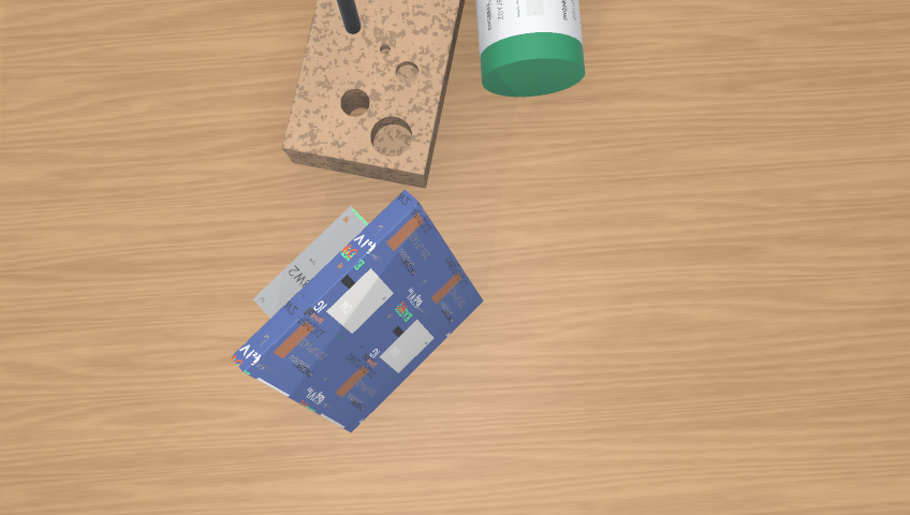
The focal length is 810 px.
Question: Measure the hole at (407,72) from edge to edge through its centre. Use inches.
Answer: About 0.5 inches.

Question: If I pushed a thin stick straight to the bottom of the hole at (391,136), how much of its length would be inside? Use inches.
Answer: About 0.6 inches.

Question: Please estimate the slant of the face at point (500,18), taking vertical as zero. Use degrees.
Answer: About 52°.

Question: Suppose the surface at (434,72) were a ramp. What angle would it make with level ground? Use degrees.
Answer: About 0°.

